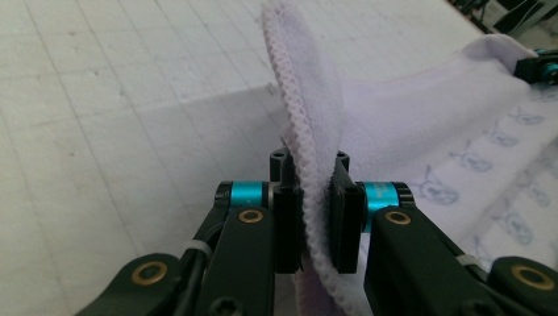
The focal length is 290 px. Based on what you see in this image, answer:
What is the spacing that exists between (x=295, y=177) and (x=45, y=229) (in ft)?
0.255

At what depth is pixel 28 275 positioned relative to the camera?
7.8 centimetres

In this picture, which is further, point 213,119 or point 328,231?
point 213,119

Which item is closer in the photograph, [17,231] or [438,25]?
[17,231]

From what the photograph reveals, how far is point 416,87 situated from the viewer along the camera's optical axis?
215mm

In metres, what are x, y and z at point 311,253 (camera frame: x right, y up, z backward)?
(0.010, -0.028, -0.085)

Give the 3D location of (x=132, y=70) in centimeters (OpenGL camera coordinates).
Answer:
(-6.7, 4.0, -13.0)

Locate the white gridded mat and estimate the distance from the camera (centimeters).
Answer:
(120, 119), 11.4 centimeters

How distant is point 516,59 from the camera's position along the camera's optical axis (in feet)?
0.947

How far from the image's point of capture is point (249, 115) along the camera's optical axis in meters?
0.142

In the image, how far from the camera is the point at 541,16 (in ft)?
8.719

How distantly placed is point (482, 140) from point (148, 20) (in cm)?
23.8

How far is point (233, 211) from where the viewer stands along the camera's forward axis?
0.237 feet

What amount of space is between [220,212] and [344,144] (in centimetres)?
9.4

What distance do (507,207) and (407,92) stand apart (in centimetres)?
9.8

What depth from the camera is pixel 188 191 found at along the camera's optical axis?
109 mm

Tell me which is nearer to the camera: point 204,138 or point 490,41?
point 204,138

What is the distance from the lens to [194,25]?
0.164 meters
